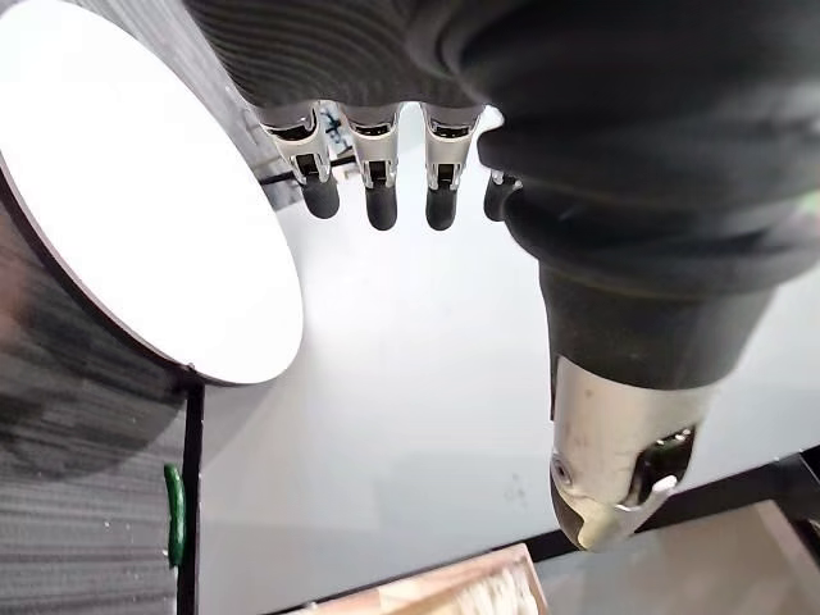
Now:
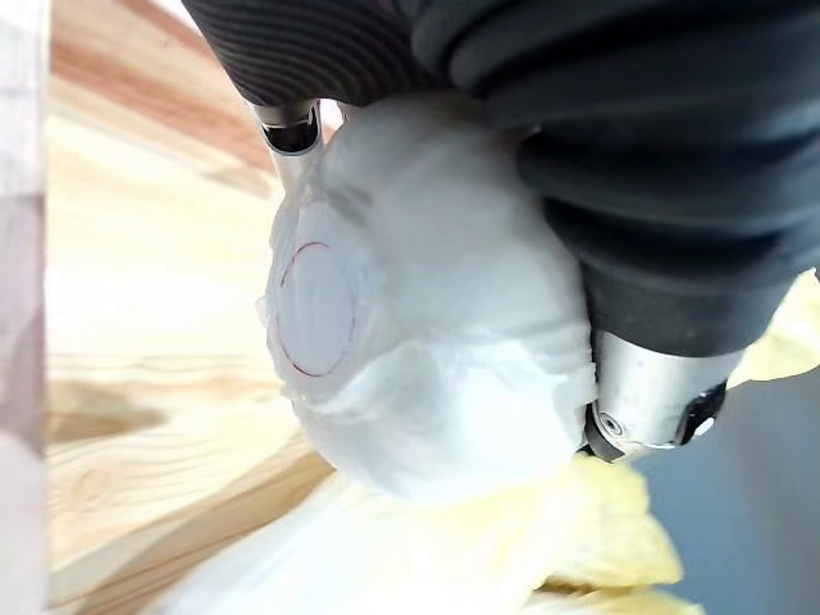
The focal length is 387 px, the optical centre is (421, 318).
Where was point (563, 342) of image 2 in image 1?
out of view
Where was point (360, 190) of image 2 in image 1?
out of view
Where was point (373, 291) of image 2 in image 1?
out of view
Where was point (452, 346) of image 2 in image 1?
out of view
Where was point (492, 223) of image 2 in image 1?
out of view
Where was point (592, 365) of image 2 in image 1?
moved
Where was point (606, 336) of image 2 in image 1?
on the gripper
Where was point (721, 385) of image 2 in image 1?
on the gripper
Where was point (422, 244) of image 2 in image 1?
out of view
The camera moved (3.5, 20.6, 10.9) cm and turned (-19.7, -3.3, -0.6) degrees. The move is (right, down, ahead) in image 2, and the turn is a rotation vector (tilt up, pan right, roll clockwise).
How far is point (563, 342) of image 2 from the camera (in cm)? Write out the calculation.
In image 1: out of view, so can't triangulate
Estimated depth ≈ 7.4 cm
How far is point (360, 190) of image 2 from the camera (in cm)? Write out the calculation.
In image 1: out of view, so can't triangulate
Estimated depth ≈ 7.8 cm
